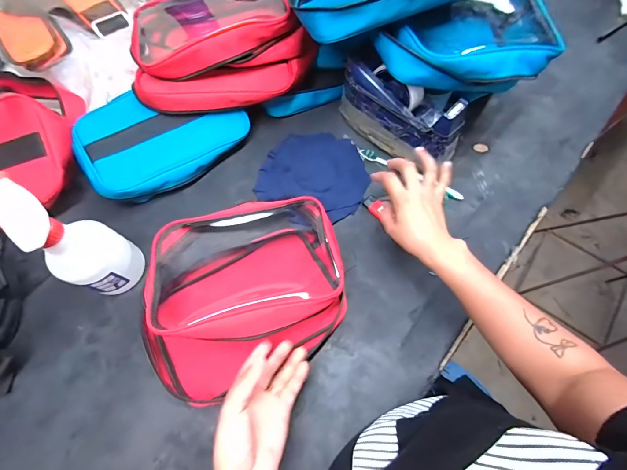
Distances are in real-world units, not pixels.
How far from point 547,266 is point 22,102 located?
1559mm

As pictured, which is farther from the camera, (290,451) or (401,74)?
(401,74)

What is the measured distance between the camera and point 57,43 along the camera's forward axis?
52.5 centimetres

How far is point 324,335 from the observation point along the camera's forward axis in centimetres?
40.1

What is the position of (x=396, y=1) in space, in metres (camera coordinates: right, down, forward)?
(0.103, -0.288, 0.393)

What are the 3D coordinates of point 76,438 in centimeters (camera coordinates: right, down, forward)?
(-29.0, 25.0, 39.7)

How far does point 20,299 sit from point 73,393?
15.6 centimetres

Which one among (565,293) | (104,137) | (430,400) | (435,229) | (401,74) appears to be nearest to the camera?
(430,400)

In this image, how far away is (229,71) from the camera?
1.596ft

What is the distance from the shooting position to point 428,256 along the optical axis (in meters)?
0.389

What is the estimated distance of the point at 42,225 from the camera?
1.084 feet

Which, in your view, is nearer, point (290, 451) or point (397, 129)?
point (290, 451)

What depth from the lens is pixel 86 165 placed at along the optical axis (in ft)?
1.533

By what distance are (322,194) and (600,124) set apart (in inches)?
20.13

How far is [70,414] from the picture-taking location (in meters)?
0.409

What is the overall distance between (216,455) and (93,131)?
48.3 centimetres

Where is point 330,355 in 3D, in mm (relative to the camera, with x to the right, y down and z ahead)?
(24, 160, 425)

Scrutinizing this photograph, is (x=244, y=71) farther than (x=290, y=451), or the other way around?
(x=244, y=71)

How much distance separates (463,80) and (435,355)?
1.204ft

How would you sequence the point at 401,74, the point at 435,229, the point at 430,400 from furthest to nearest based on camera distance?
the point at 401,74 → the point at 435,229 → the point at 430,400

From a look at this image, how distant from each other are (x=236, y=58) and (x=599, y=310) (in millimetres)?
1545

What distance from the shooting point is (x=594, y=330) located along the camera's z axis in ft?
4.031

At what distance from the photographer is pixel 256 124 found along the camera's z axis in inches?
22.36
